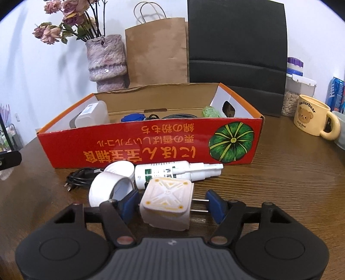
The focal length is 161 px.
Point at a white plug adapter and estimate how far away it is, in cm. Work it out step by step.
Location: (165, 202)
Edges: (140, 200), (190, 206)
Apparent size = √((190 − 140)² + (206 − 200)²) = 50 px
Actual size ≈ 3.8 cm
Depth = focal length × actual size / apparent size = 161 × 3.8 / 50 = 12.2 cm
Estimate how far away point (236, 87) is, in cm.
35.6
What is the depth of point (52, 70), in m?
0.57
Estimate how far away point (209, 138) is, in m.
0.18
